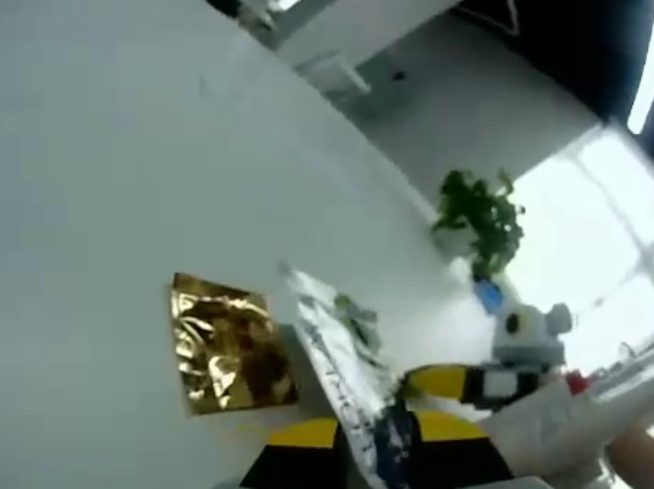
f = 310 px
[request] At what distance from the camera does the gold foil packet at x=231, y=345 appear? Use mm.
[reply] approx. 138 mm
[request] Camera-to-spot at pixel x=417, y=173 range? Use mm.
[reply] approx. 2663 mm
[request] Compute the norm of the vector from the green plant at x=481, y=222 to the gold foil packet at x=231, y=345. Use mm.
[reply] approx. 881 mm
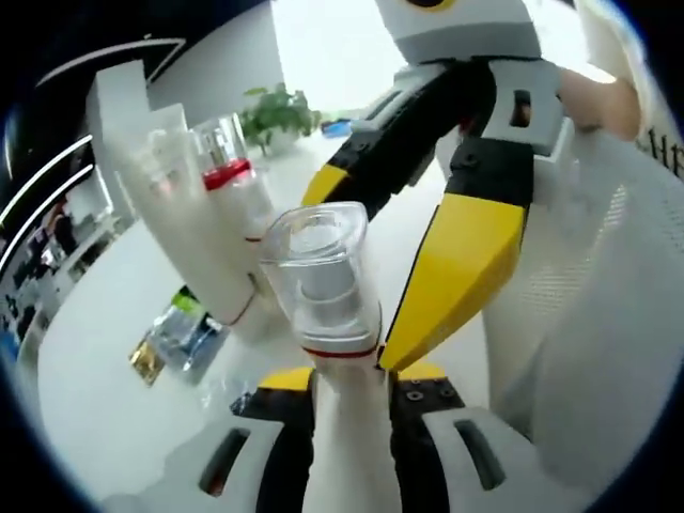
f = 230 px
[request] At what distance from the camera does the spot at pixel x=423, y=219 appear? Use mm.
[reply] approx. 282 mm
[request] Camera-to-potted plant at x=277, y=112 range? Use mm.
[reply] approx. 749 mm
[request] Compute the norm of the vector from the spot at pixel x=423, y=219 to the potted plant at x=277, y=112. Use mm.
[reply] approx. 798 mm
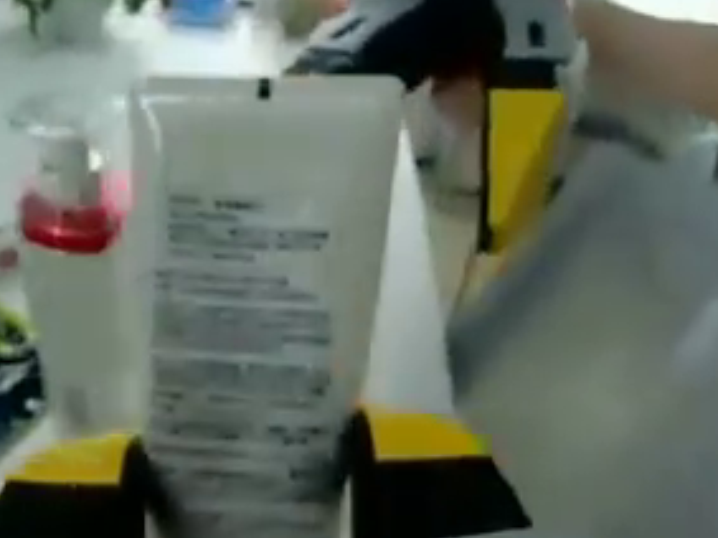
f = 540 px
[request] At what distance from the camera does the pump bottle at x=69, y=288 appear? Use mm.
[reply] approx. 179 mm
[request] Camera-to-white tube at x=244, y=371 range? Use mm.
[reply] approx. 102 mm
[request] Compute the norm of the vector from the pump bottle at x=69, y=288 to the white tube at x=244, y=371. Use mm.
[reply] approx. 113 mm
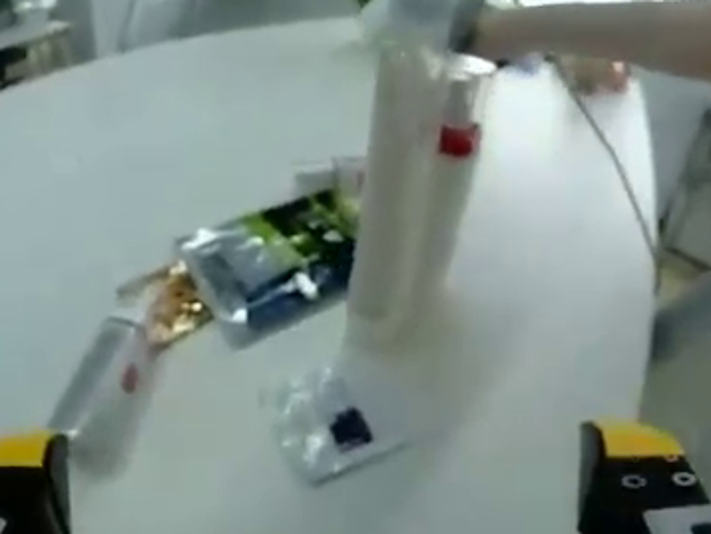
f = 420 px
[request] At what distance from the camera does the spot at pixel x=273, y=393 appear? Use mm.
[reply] approx. 233 mm
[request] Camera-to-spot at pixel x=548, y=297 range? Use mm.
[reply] approx. 320 mm
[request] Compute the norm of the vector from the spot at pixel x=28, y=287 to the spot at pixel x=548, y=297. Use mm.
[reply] approx. 417 mm
